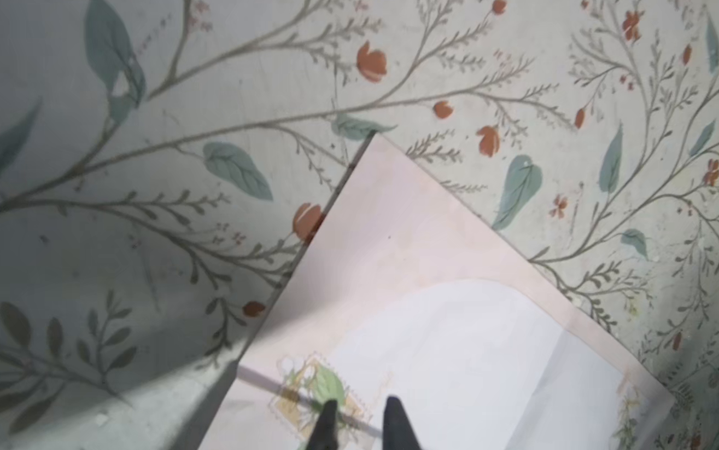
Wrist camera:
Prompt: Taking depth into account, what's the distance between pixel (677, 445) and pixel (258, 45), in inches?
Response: about 12.6 inches

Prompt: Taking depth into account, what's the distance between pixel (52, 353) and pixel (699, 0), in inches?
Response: about 12.0 inches

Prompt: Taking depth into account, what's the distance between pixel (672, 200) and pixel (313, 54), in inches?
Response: about 8.1 inches

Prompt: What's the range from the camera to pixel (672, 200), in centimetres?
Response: about 19.8 centimetres

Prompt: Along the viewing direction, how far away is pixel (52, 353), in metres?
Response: about 0.097 metres

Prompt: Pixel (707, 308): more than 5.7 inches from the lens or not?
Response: yes

